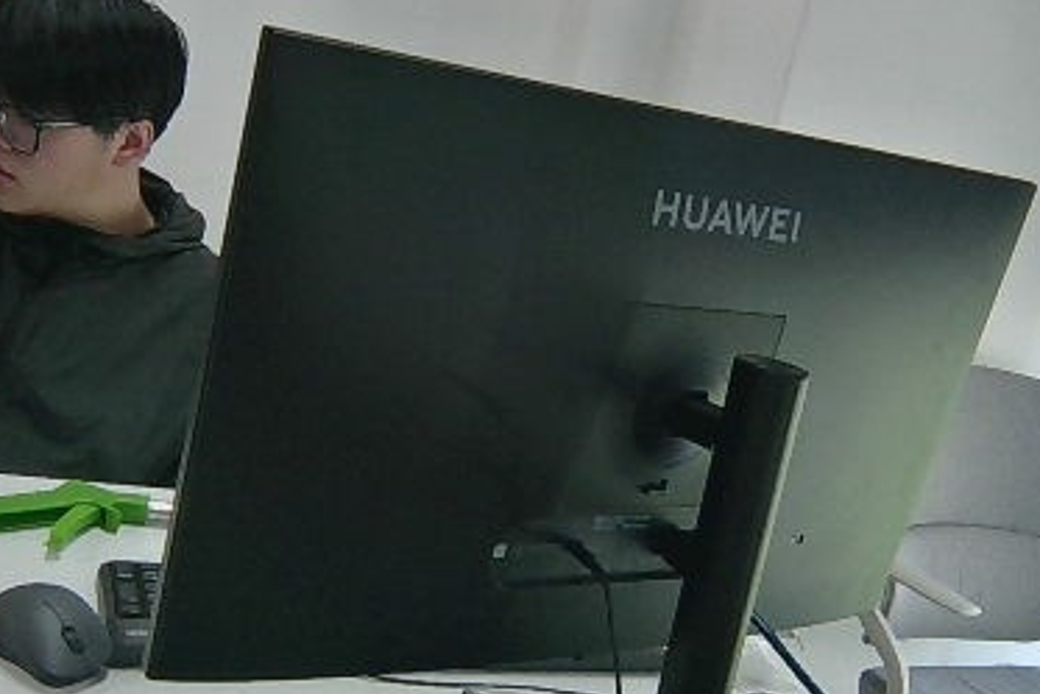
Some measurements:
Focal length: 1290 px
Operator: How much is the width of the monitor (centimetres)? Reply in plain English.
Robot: 31.4cm
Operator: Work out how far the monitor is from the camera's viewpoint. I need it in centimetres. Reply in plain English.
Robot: Approximately 61.8cm.
